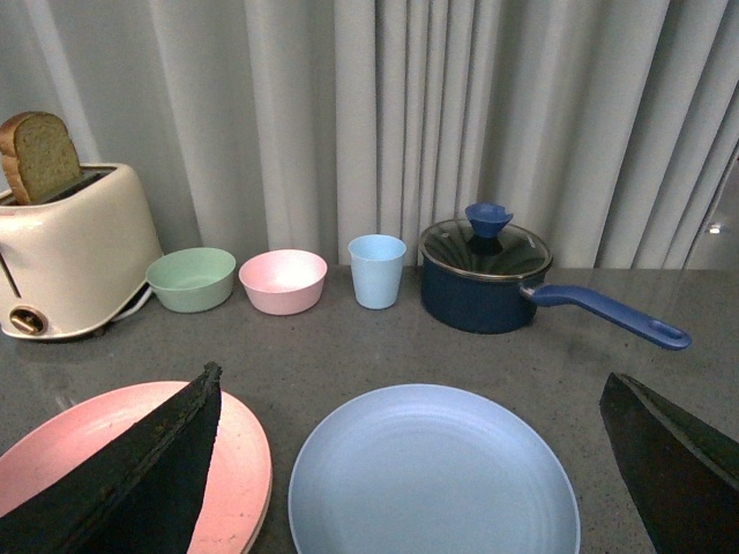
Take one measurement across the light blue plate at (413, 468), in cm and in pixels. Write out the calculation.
True size ≈ 22.0 cm
Opposite edges: (293, 469), (562, 469)
Size in the image = 562 - 293 = 269 px
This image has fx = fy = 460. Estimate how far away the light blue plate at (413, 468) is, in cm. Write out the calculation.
Distance = focal length × true size / size in the image = 460 × 22.0 / 269 = 37.6 cm
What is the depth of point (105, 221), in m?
0.55
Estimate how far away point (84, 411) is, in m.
0.41
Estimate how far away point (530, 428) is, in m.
0.41
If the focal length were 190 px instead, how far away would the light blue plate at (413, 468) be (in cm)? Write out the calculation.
Distance = focal length × true size / size in the image = 190 × 22.0 / 269 = 15.5 cm
